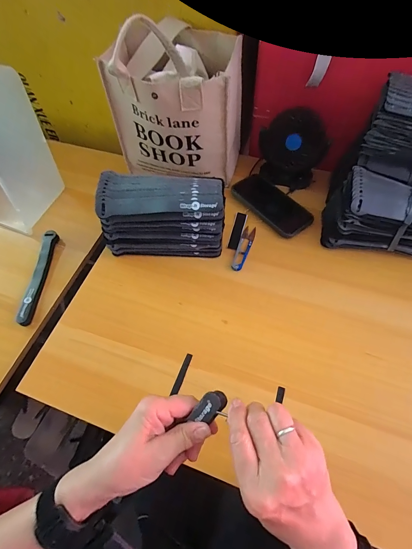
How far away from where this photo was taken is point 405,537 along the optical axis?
1.142ft

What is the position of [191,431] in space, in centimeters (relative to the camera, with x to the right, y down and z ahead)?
(-1.4, 15.6, 27.8)

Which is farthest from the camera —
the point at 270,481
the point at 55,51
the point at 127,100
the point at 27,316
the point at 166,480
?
the point at 55,51

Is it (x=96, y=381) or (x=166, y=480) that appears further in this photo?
(x=96, y=381)

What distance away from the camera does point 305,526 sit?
0.226 meters

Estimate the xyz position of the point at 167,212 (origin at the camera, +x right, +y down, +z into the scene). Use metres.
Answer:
(-0.061, -0.098, 0.442)

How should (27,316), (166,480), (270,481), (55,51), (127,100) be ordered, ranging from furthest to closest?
(55,51), (27,316), (127,100), (166,480), (270,481)

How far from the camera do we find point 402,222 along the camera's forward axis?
0.430m

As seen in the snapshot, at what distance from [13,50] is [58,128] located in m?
0.203

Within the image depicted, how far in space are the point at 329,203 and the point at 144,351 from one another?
0.430m

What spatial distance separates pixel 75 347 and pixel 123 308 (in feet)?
0.316

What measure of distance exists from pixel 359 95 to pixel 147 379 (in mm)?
651

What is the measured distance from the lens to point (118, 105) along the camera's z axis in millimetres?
482

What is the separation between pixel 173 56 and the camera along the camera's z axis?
452 millimetres

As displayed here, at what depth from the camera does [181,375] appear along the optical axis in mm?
409

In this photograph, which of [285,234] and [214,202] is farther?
[285,234]

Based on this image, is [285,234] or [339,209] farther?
[285,234]

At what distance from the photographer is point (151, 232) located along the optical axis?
47.7 centimetres

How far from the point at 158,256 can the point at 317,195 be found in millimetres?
348

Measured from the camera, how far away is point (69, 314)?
46.6cm

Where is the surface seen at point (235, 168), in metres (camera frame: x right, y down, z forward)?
(0.065, -0.232, 0.612)

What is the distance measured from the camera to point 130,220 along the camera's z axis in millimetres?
460

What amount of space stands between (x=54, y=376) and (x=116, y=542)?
9.82 inches
